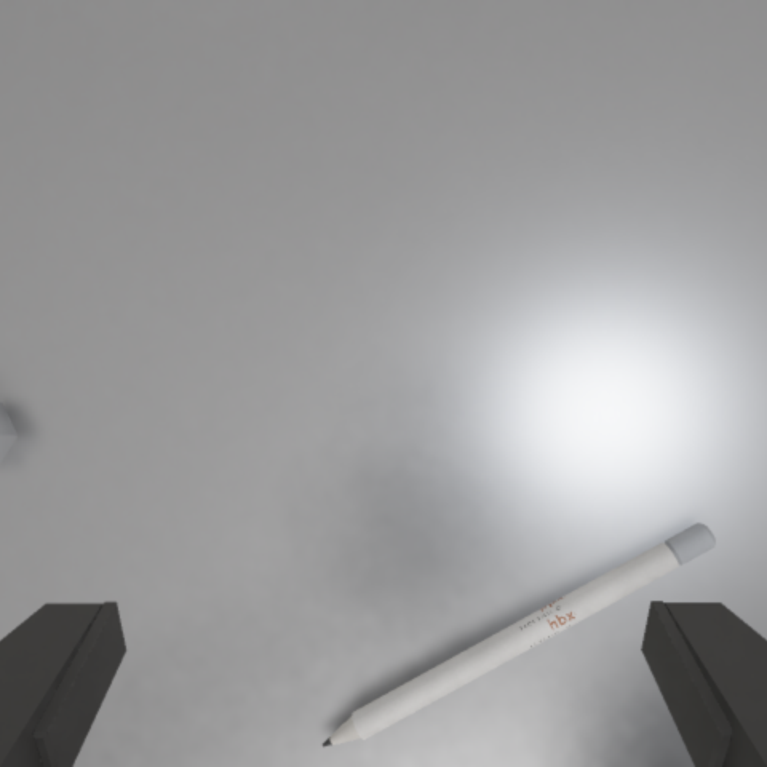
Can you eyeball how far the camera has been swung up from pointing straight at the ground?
7 deg
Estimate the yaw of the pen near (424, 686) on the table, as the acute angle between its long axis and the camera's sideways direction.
29 deg
